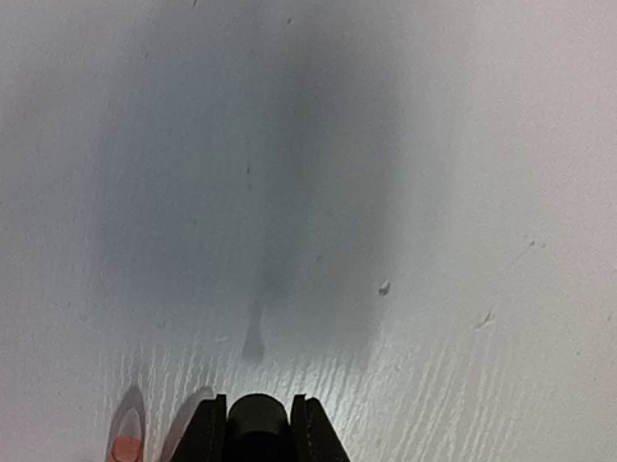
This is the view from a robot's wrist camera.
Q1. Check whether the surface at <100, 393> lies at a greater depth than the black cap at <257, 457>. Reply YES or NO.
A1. YES

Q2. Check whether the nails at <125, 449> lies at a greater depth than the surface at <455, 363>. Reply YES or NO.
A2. NO

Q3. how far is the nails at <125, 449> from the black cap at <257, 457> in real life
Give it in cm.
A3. about 8.9 cm

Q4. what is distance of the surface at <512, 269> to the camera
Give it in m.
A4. about 0.153 m

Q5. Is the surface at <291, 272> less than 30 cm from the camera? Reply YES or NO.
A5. YES

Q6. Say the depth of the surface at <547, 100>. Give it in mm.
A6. about 150 mm

